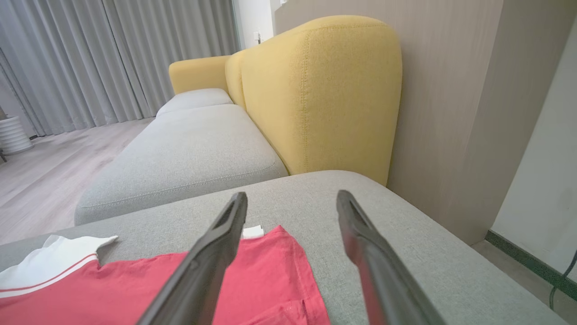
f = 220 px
Measured in 3D, the distance from the spot at pixel (426, 60) to the spot at pixel (207, 98) is 1.67 m.
Seen from the camera, the spot at pixel (356, 23) lies at a depth of 0.50 m.
The vector from the spot at pixel (405, 172) to the spot at pixel (66, 140) has a length of 3.54 m.
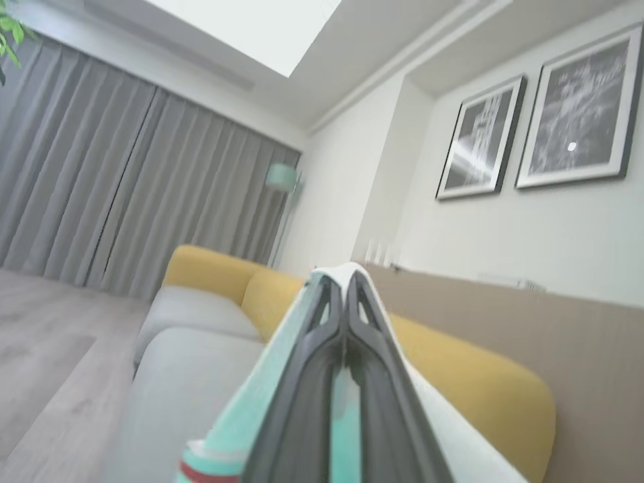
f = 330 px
Measured in 3D, the distance from the spot at pixel (267, 157) to the spot at pixel (222, 241) is 1.07 m.
Seen from the camera, the spot at pixel (96, 212) lies at a depth of 3.12 m.
The vector from the spot at pixel (96, 212) to the spot at pixel (158, 59) has a length of 1.58 m.
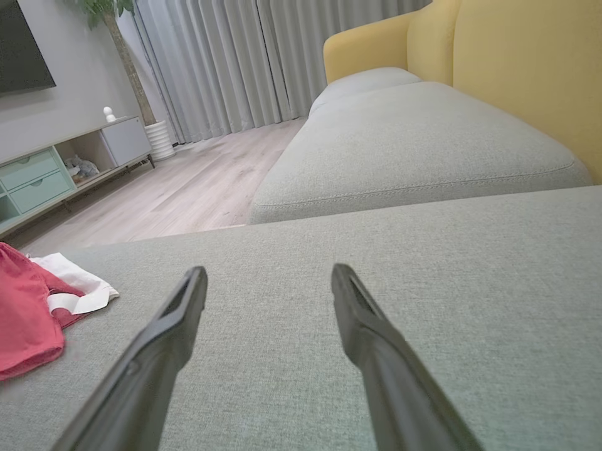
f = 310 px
Measured in 3D, the distance from the spot at pixel (81, 98) to the spot at pixel (81, 141) is 0.43 m.
Seen from the camera, the spot at pixel (249, 165) lies at a depth of 2.19 m.
The vector from the spot at pixel (536, 140) to the spot at pixel (32, 61) has a length of 2.96 m.
